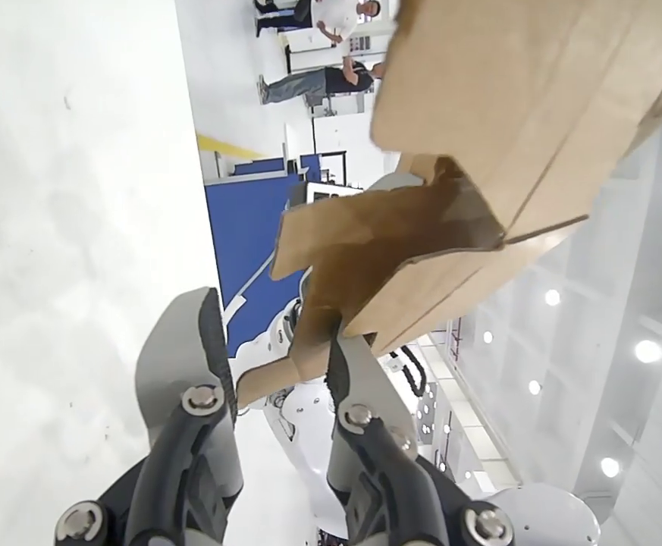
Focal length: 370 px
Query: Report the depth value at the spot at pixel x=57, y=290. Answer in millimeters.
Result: 243 mm
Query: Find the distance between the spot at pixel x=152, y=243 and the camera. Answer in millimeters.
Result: 395 mm
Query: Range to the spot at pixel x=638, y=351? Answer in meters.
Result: 4.594 m
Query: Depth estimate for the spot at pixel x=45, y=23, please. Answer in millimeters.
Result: 261 mm
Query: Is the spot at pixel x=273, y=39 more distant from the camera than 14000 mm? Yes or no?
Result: no
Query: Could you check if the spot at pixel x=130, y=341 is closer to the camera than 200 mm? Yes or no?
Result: no
